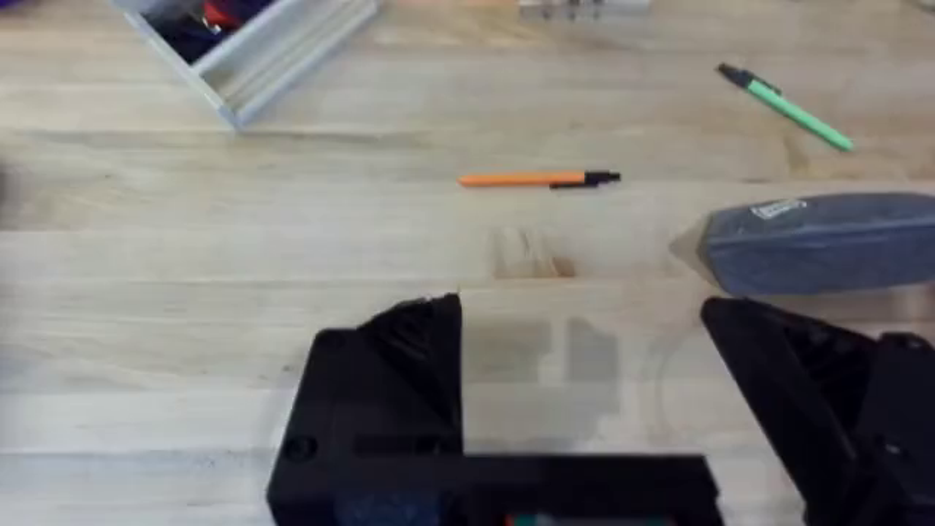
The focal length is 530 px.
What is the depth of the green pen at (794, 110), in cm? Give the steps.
Real span: about 14.5 cm
Endpoints: (721, 64), (852, 147)
Span in pixels = sqrt((852 - 721)^2 + (147 - 64)^2) = 155 px
Depth = focal length * real span / span in pixels = 530 * 14.5 / 155 = 49.6 cm
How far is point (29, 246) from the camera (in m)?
0.454
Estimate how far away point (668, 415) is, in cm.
45.7
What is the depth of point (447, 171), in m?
0.485
